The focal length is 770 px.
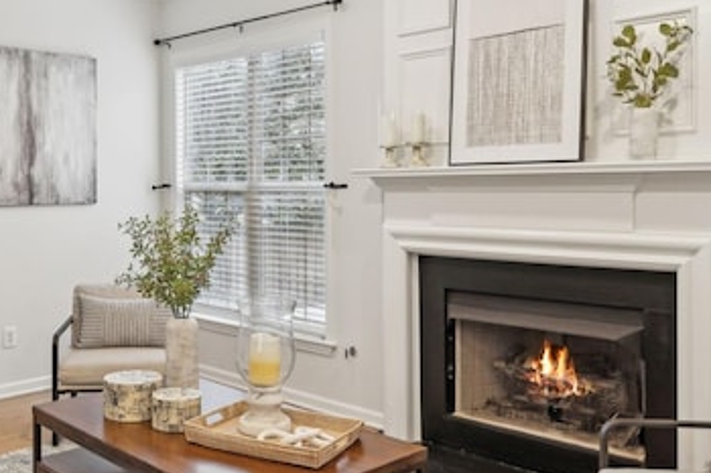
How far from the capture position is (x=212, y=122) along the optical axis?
16.4 ft

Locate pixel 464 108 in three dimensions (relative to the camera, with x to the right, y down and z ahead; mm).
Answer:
(487, -591, 3621)

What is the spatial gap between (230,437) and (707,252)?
1.87 metres

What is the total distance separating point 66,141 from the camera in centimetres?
474

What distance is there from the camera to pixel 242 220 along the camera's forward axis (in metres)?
4.86

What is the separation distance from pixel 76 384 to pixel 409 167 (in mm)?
1919

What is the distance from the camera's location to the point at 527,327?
3.67 metres

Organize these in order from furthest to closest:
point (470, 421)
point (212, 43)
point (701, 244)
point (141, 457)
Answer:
1. point (212, 43)
2. point (470, 421)
3. point (701, 244)
4. point (141, 457)

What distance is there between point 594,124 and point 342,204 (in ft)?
4.77

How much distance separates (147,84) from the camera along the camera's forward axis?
5241 millimetres

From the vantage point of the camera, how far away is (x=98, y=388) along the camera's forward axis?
143 inches

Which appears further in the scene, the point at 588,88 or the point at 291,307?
the point at 588,88

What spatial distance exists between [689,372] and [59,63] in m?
3.83

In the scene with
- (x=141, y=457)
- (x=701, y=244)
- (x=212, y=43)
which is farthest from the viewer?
(x=212, y=43)

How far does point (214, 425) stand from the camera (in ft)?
8.01

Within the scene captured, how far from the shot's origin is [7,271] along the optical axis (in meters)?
4.49

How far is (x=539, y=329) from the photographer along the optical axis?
12.0 ft

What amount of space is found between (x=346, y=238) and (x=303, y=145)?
24.8 inches

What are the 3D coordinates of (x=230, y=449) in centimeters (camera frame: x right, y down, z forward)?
(-38, 64, 230)

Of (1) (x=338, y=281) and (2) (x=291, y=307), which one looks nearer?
(2) (x=291, y=307)

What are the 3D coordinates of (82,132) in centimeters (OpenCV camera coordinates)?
(-178, -68, 482)

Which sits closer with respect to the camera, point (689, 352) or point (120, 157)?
point (689, 352)

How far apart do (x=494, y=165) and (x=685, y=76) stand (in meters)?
0.81
